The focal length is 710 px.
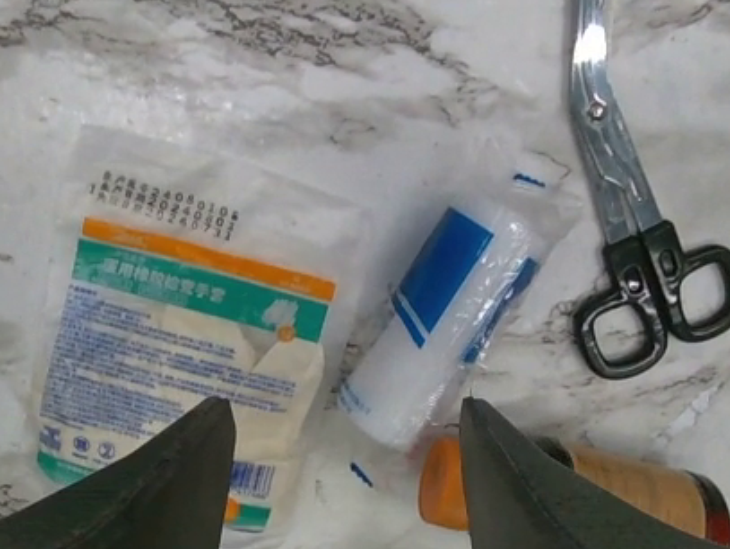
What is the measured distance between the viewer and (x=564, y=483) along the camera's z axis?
9.4cm

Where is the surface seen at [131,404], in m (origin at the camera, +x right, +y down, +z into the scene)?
(-0.075, 0.042, 0.226)

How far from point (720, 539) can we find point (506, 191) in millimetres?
134

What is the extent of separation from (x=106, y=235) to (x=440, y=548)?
163 millimetres

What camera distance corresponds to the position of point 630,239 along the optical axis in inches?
9.34

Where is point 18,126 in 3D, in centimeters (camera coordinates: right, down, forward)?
(-10.4, -4.4, 21.7)

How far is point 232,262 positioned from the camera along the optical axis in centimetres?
22.7

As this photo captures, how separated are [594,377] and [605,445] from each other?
0.092 ft

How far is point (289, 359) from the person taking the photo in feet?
0.757

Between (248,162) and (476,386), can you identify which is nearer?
(248,162)

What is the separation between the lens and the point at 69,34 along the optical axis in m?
0.213

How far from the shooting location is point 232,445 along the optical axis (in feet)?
0.475

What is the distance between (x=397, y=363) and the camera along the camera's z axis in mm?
214

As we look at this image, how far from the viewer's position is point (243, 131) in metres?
0.223

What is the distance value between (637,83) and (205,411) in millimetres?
177

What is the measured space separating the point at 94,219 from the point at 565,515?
0.182m

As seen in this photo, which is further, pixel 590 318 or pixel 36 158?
pixel 590 318

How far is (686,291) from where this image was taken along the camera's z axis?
0.246 m

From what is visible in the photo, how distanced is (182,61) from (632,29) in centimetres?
14.1

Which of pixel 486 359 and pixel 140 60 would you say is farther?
pixel 486 359

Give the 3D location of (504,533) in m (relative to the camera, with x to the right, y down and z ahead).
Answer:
(0.020, 0.036, 0.095)
